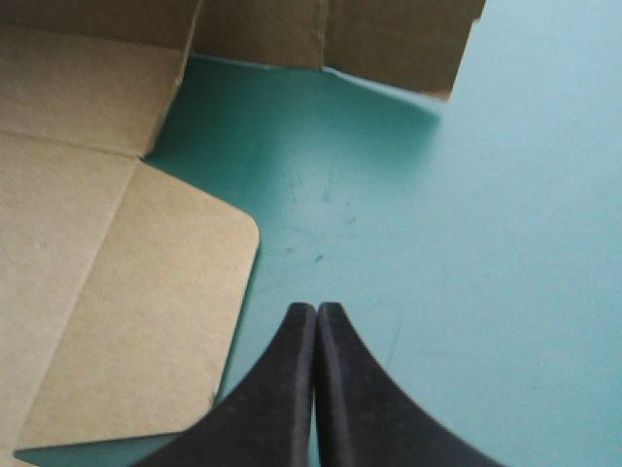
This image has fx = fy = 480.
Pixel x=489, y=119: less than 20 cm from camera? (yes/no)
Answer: No.
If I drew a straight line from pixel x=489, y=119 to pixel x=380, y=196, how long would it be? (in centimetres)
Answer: The segment joining pixel x=489, y=119 and pixel x=380, y=196 has a length of 10.5 cm.
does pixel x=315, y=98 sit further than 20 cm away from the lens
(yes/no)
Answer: Yes.
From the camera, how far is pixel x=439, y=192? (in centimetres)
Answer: Pixel x=439, y=192 appears at a camera distance of 32.2 cm.
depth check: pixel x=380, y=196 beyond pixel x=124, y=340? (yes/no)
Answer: Yes.
